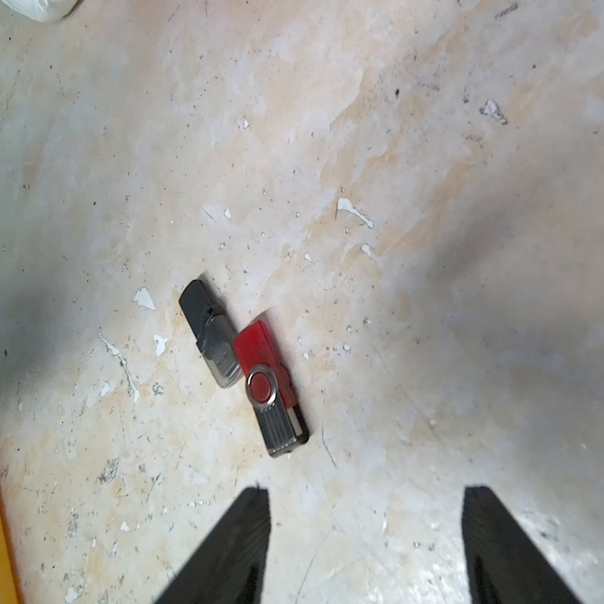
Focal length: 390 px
Where along the depth axis is the red drive at (262, 363), counting from the camera?
a: 14.9 inches
b: 6.8 inches
c: 3.1 inches
d: 1.4 inches
Answer: b: 6.8 inches
Is the gripper more to the left than the red drive at (262, 363) is?
a: Yes
b: No
Answer: b: No
